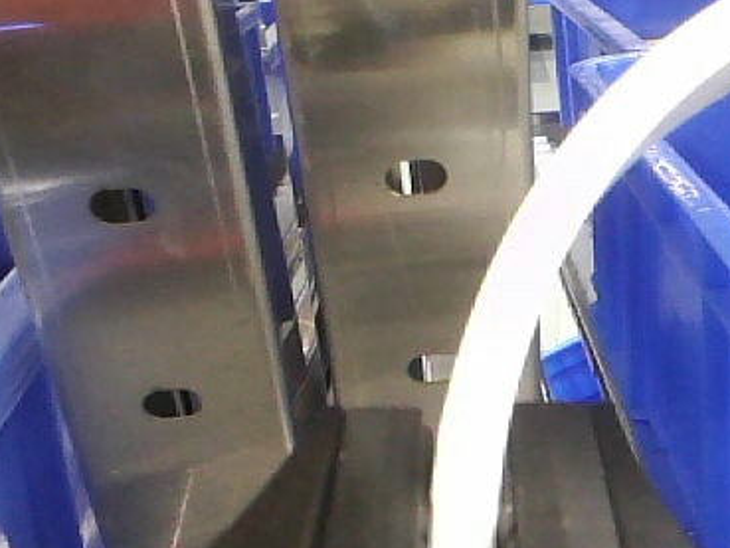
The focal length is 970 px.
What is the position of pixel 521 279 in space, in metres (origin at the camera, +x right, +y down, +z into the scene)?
(0.017, 0.001, 0.106)

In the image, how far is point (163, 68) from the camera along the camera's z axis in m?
0.185

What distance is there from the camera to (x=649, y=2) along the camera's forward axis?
97.7 cm

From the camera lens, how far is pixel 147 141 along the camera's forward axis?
19.3cm

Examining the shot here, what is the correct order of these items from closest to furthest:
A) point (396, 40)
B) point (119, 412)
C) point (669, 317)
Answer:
point (396, 40), point (119, 412), point (669, 317)

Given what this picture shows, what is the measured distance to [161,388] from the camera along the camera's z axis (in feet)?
0.737

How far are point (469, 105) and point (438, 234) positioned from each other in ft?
0.099

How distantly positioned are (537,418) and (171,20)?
111 millimetres

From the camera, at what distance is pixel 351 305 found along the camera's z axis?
0.712ft

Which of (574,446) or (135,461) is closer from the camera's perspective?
(574,446)

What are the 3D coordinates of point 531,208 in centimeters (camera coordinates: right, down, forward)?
(1.8, -0.7, 10.7)

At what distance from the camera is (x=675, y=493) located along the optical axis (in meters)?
0.434

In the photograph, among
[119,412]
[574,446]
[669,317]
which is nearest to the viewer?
[574,446]

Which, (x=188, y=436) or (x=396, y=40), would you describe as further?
(x=188, y=436)

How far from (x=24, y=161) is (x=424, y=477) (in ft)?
0.418

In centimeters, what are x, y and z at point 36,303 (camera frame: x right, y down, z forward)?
(-6.8, 0.6, 21.4)

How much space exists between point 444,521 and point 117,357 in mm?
140

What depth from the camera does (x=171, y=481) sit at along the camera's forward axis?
0.239 metres

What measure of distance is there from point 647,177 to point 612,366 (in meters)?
0.194

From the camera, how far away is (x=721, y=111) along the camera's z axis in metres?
0.564

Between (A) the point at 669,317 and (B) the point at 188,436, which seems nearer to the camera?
(B) the point at 188,436

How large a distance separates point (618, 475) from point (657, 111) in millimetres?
40

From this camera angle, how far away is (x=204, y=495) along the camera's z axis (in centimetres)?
24.1
